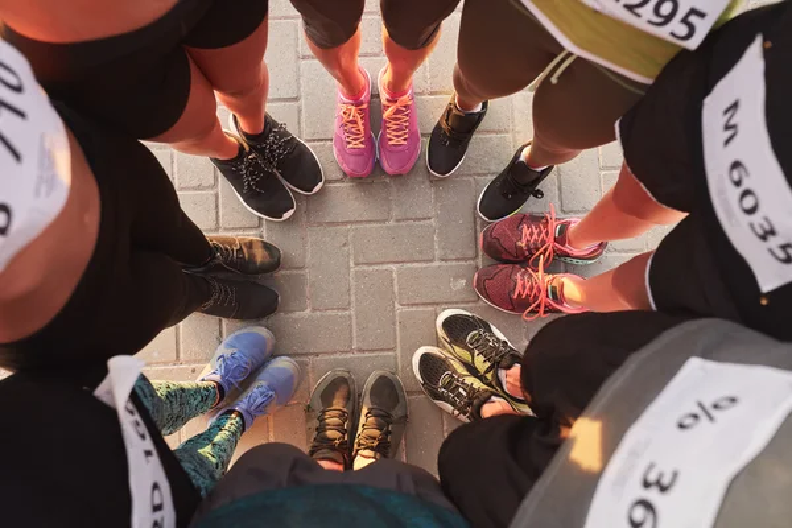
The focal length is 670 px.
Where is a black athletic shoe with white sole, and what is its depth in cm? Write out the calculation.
Location: (285, 155)
Edges: (231, 114), (321, 186)
Apparent size = sqrt((321 - 231)^2 + (186 - 114)^2) = 115 px
True size ≈ 24.0 cm
Distance from the camera = focal length * true size / apparent size = 670 * 24.0 / 115 = 139.8 cm
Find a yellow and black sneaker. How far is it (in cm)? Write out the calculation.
Location: (481, 350)
Edges: (445, 310), (531, 413)
Apparent size = sqrt((531 - 445)^2 + (413 - 310)^2) = 134 px
True size ≈ 27.6 cm
Distance from the camera = focal length * true size / apparent size = 670 * 27.6 / 134 = 138.0 cm
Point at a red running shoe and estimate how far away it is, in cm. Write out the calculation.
Location: (535, 240)
Edges: (481, 236), (606, 246)
Apparent size = sqrt((606 - 481)^2 + (246 - 236)^2) = 125 px
True size ≈ 26.6 cm
Distance from the camera = focal length * true size / apparent size = 670 * 26.6 / 125 = 142.6 cm
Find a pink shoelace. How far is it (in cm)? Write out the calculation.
Location: (541, 239)
Edges: (533, 268), (551, 203)
Apparent size = sqrt((551 - 533)^2 + (268 - 203)^2) = 67 px
True size ≈ 14.2 cm
Distance from the camera = focal length * true size / apparent size = 670 * 14.2 / 67 = 142.0 cm
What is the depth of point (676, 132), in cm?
83.2
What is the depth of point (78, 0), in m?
0.779
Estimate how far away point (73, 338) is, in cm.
81.6
